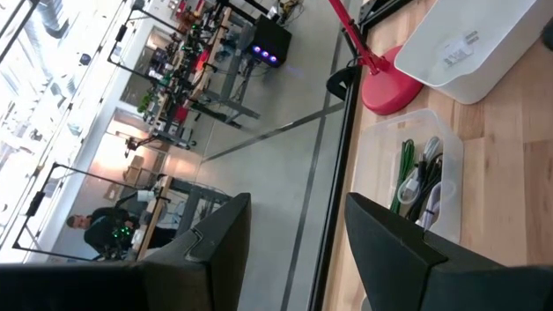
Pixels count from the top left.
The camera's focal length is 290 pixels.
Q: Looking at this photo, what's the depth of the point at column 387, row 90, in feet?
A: Roughly 1.9 ft from the viewpoint.
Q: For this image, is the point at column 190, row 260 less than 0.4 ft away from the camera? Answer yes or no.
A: Yes.
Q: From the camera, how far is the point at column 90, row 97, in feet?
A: Depth: 12.7 ft.
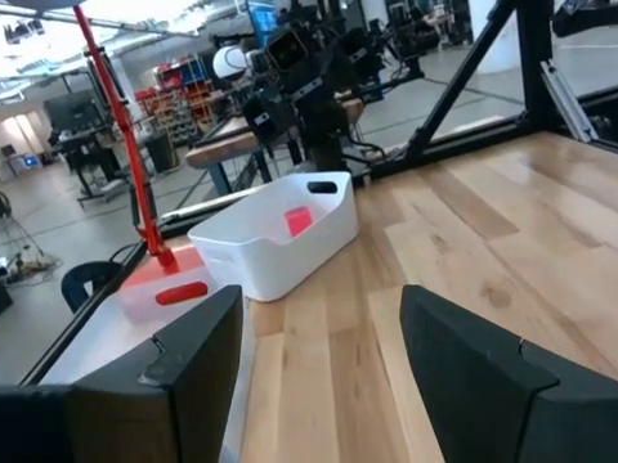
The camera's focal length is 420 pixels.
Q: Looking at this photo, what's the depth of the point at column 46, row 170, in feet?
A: Roughly 14.8 ft from the viewpoint.
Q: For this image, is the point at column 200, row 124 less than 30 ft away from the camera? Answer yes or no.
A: Yes.
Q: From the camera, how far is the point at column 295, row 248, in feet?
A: Depth: 1.6 ft.
